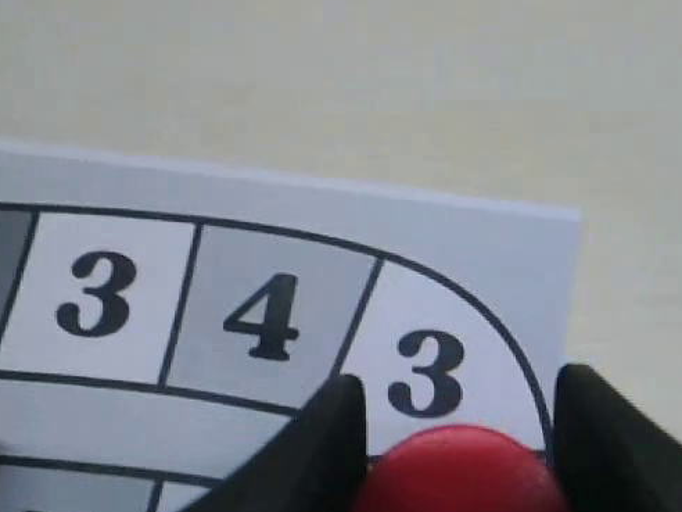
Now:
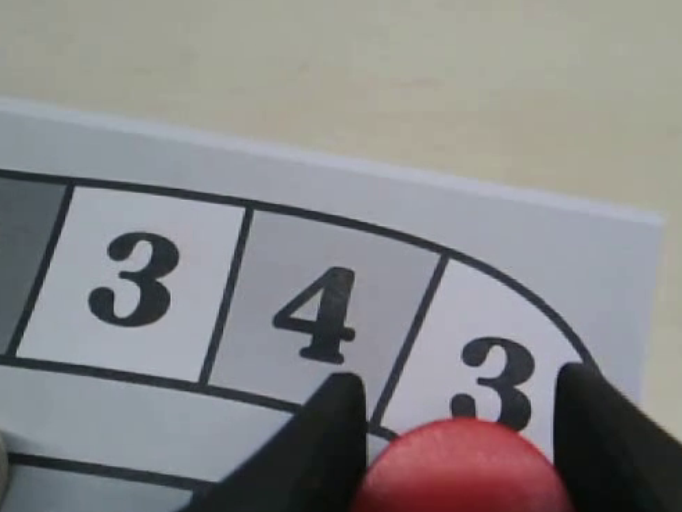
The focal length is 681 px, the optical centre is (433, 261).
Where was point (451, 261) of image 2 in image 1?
[386, 263]
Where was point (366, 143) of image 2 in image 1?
[306, 158]
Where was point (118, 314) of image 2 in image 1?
[83, 326]
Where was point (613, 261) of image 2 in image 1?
[534, 255]
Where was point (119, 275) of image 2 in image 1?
[83, 291]
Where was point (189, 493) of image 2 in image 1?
[153, 483]
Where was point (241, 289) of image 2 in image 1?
[194, 298]
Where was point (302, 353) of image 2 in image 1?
[251, 353]
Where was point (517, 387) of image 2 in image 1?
[449, 373]
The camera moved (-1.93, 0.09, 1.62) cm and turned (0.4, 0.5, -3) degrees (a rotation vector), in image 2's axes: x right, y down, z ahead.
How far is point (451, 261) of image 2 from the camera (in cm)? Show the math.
In image 1: (386, 263)
Lens distortion: small
Without the rotation = (386, 263) rotated by (-0.4, -0.5, 3) degrees = (380, 265)
Disparity in x = 380 - 451 = -71 px
Pixels from centre = 380 - 433 = -53 px
Depth = (focal length × move right - pixels from centre × move ahead) / disparity = (681 × (-1.93) - (-53) × 1.62) / (-71) = (-1314.33 - (-85.86)) / (-71) = -1228.47 / (-71) = 17.3 cm
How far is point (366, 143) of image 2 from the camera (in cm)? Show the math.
In image 1: (306, 158)
Lens distortion: small
Without the rotation = (306, 158) rotated by (-0.4, -0.5, 3) degrees = (305, 156)
Disparity in x = 305 - 366 = -61 px
Pixels from centre = 305 - 433 = -128 px
Depth = (focal length × move right - pixels from centre × move ahead) / disparity = (681 × (-1.93) - (-128) × 1.62) / (-61) = (-1314.33 - (-207.36)) / (-61) = -1106.97 / (-61) = 18.1 cm
